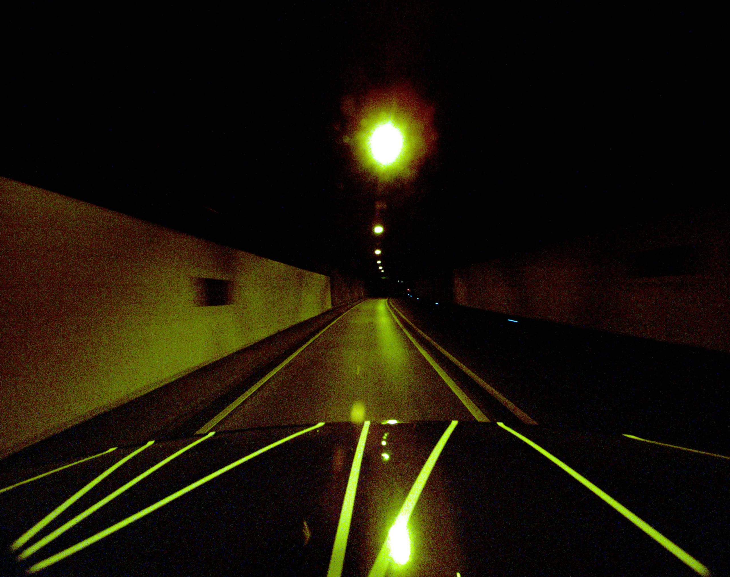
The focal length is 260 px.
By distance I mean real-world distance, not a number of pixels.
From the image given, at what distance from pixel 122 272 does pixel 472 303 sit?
16.1 meters

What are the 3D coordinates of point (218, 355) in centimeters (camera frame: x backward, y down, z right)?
(-565, 146, -320)

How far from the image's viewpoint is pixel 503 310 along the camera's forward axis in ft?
39.8

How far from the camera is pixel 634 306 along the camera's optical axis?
5.99 metres

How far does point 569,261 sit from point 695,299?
3209 mm

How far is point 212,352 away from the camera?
5.47m

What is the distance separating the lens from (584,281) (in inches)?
289

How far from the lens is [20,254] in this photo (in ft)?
8.54

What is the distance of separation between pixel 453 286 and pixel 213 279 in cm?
1745

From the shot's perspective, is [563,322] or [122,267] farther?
[563,322]

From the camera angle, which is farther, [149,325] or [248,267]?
[248,267]

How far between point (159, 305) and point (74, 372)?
1.42 m

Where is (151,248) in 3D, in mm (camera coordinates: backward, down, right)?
(-4169, -638, -3410)

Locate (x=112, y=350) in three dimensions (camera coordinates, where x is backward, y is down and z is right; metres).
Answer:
(-3.43, 0.81, -3.32)

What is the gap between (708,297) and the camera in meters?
4.65

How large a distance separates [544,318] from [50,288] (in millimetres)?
11717

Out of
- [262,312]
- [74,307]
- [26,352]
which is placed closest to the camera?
[26,352]

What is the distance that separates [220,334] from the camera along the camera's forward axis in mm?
5805

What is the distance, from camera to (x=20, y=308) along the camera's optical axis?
8.43 feet

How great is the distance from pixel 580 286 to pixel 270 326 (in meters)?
9.60

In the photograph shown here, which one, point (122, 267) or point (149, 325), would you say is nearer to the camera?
point (122, 267)

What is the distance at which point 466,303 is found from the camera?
56.2 ft

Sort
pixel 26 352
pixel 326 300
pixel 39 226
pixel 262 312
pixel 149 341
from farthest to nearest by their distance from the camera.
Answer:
1. pixel 326 300
2. pixel 262 312
3. pixel 149 341
4. pixel 39 226
5. pixel 26 352
